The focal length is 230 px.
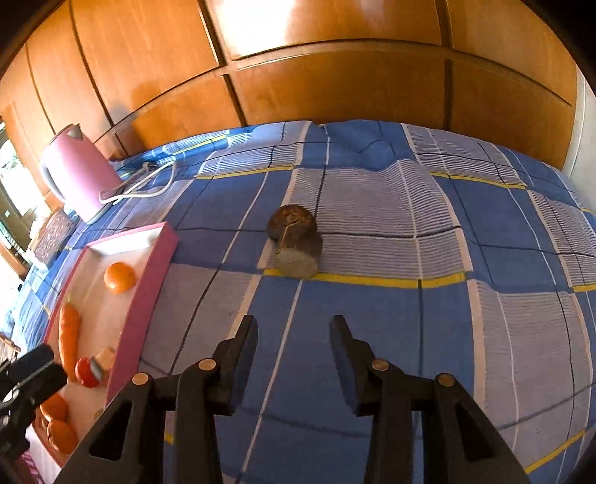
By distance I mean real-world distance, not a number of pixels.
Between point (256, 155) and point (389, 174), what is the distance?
0.189 meters

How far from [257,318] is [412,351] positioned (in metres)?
0.110

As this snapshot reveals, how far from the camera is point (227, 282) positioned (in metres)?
0.190

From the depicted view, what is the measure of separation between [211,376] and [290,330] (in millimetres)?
88

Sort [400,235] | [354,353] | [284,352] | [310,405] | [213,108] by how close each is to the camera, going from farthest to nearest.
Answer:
[213,108]
[400,235]
[284,352]
[310,405]
[354,353]

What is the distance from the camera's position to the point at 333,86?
0.977 feet

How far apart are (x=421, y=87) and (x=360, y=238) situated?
1.035ft

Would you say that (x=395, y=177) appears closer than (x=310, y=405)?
No

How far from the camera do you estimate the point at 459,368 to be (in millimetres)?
103

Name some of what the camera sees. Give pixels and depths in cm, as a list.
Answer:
- tray (143, 294): 17.2 cm

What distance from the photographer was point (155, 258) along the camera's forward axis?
0.193 meters

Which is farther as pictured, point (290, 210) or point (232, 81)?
point (232, 81)

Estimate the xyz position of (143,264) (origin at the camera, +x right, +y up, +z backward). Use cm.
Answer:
(-17.1, -0.5, -22.4)

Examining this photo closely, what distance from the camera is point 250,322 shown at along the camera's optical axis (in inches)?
4.21

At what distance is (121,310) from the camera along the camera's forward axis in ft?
0.614

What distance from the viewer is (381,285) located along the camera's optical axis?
15.9 cm

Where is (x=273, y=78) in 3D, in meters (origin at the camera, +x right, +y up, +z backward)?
(-0.032, 0.313, -0.302)

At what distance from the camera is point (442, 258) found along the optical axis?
151 millimetres
